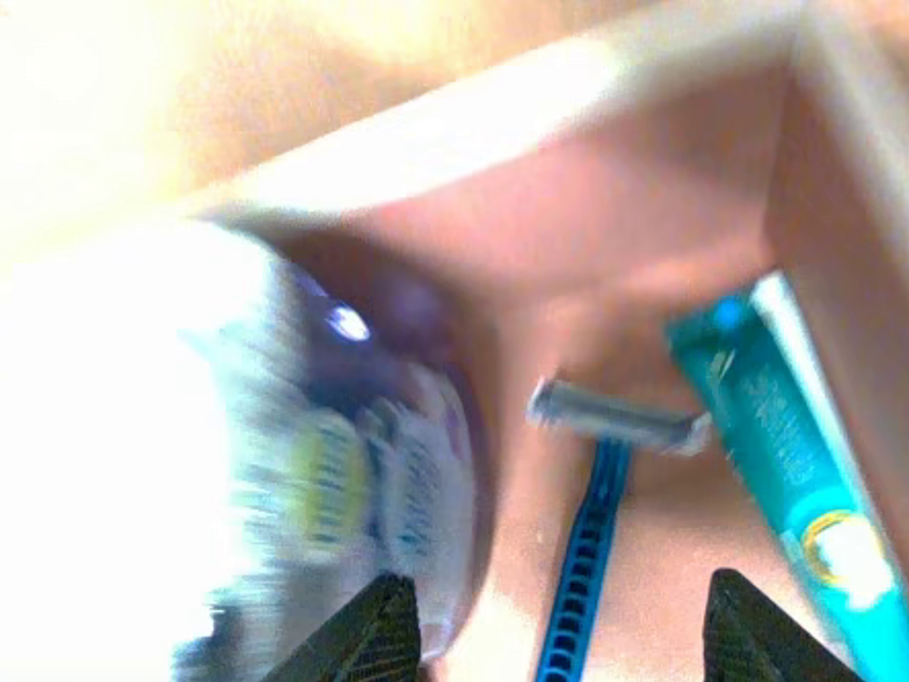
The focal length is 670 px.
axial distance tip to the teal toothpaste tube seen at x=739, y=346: 8.4 cm
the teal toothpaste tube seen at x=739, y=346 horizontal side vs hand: right
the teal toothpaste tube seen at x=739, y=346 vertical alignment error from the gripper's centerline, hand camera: 0.4 cm up
